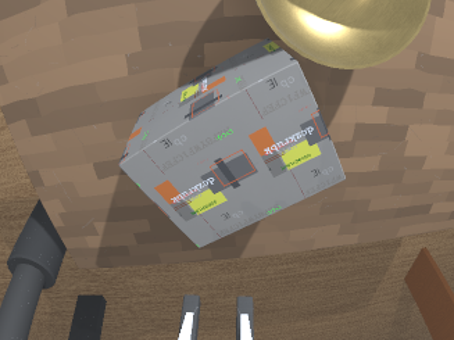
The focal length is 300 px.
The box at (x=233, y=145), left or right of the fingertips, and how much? 0.5 cm to the right
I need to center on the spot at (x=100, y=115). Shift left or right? left
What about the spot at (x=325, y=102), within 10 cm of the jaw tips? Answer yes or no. no
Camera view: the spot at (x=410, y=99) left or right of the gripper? right
